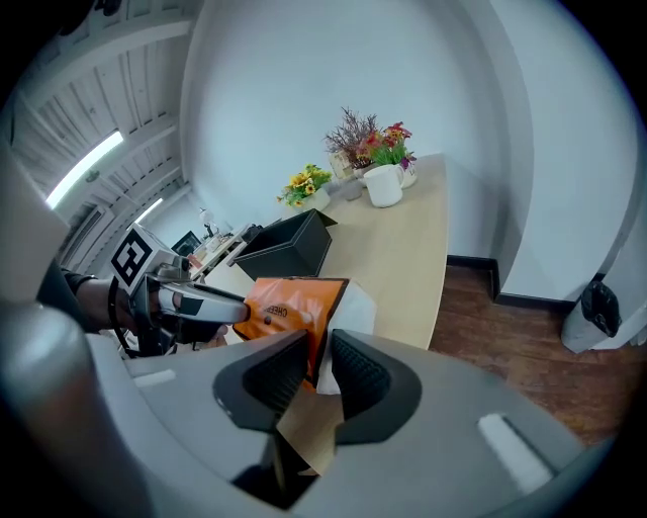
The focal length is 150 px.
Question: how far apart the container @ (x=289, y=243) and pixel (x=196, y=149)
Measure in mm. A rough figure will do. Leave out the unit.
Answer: 3179

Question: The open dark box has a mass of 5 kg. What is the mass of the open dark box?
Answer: The open dark box has a mass of 5 kg.

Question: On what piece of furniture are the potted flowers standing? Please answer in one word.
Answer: Table

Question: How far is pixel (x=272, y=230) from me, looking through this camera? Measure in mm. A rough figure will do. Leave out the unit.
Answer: 405

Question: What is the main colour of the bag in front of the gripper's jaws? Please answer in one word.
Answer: Orange

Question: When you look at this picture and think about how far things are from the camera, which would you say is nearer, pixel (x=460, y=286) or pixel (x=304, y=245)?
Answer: pixel (x=304, y=245)

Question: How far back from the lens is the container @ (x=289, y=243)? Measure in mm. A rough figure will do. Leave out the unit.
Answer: 252

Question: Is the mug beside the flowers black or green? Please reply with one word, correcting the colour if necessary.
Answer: White

